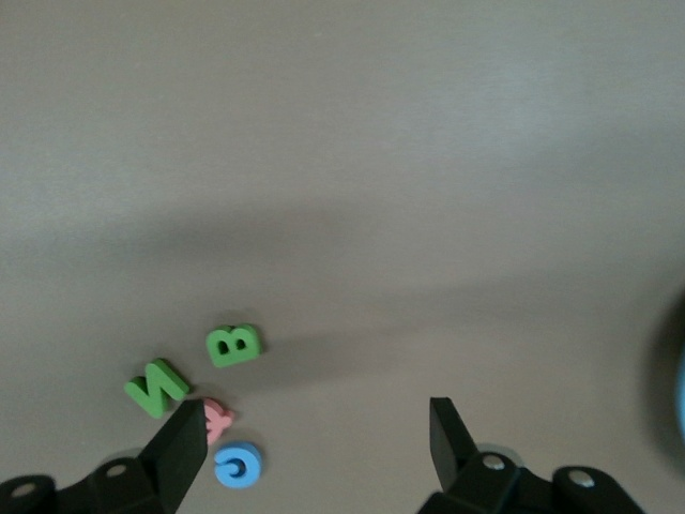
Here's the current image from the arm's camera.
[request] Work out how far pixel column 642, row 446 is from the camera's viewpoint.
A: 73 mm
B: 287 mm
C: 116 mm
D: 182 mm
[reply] B
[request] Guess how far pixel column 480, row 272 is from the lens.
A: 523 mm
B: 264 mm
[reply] B
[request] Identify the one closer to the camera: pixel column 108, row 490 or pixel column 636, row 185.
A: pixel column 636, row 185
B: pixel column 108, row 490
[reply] B
